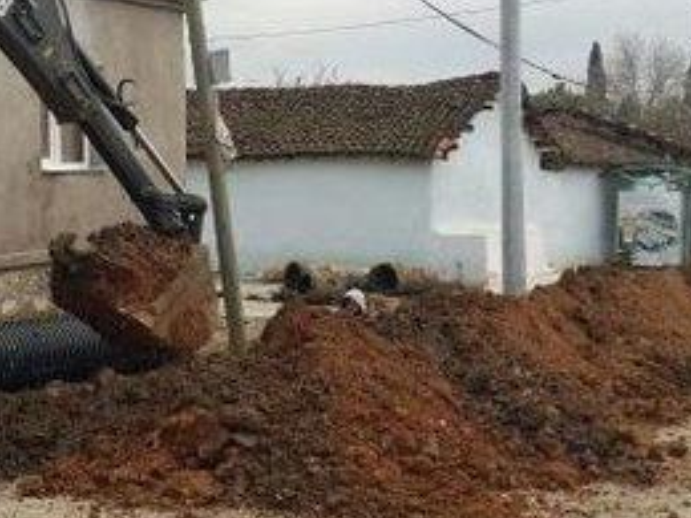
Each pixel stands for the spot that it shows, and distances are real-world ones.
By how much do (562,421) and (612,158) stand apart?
95.4 feet

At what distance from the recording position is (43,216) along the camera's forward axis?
15088 millimetres

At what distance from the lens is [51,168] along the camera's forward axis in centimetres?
1519

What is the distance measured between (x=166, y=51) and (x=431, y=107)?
1445 cm

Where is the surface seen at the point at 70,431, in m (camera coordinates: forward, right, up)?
(9.41, -1.68, -1.06)

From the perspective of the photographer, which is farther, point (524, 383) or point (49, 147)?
point (49, 147)

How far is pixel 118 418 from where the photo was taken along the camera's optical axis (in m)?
9.39

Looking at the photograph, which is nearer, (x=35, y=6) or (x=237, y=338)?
(x=35, y=6)

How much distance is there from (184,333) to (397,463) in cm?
152

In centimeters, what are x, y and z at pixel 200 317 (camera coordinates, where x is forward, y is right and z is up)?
(943, -88, -36)

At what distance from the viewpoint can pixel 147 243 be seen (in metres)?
9.34

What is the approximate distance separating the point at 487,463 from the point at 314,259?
21898 mm

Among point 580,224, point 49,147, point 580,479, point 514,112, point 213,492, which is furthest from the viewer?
point 580,224

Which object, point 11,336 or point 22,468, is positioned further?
point 11,336

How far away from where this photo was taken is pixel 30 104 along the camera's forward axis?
14852 millimetres

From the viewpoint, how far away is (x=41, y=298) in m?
14.9

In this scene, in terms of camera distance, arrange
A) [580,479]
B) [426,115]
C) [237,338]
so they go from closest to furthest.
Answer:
[580,479] < [237,338] < [426,115]

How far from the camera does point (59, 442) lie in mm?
9262

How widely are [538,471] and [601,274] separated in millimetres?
10151

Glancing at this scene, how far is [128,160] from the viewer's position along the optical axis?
918cm

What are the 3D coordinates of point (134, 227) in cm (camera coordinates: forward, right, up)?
(945, -130, 19)

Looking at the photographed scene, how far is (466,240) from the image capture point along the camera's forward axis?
2948 centimetres

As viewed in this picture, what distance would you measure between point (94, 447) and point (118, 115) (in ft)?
6.51
